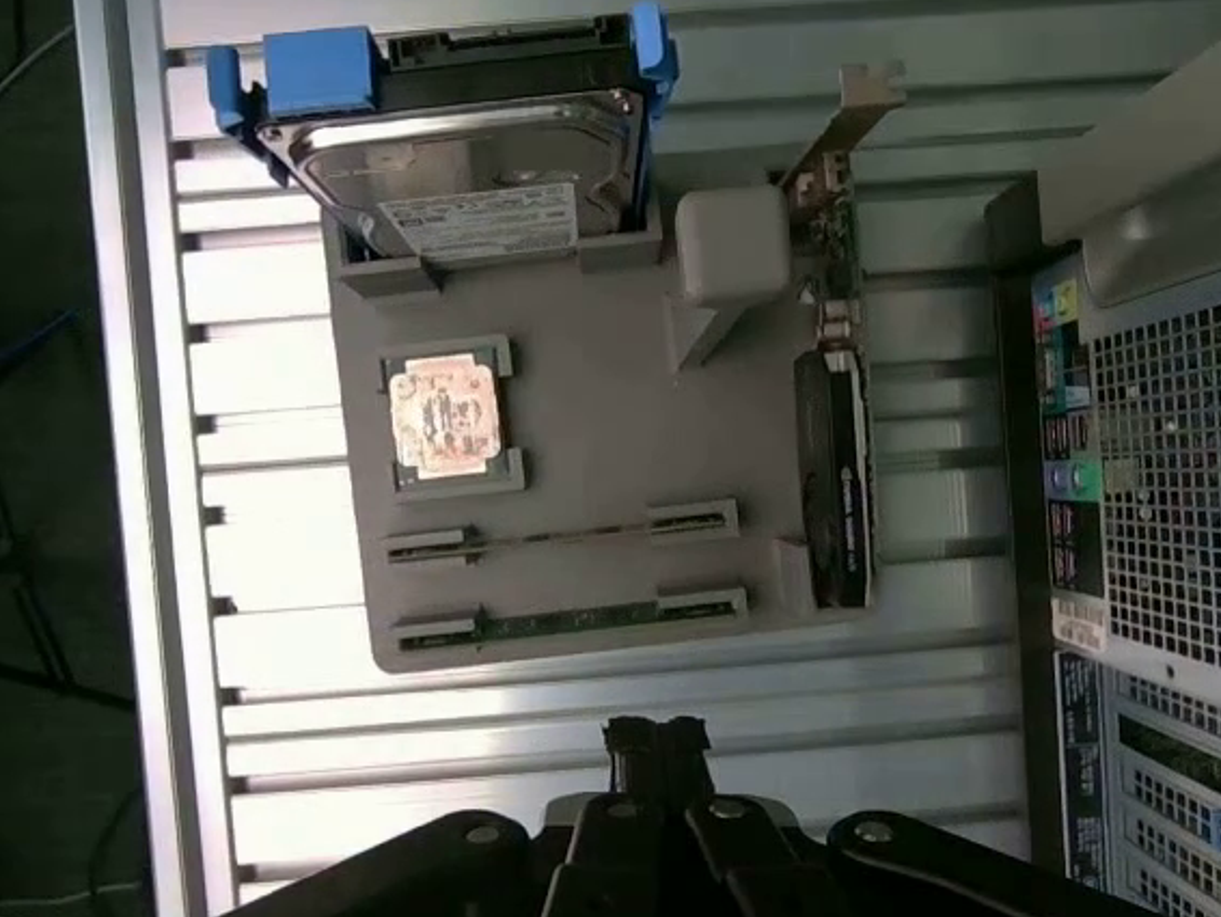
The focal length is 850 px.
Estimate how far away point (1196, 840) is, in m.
0.28
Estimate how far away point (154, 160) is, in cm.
36.4
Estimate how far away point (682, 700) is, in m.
0.37
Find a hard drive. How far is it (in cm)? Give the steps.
Location: (460, 147)
Endpoints: (262, 158), (649, 128)
Apparent size = sqrt((649 - 262)^2 + (158 - 128)^2) = 388 px
True size: about 10.6 cm
Distance = focal length * true size / apparent size = 850 * 10.6 / 388 = 23.2 cm
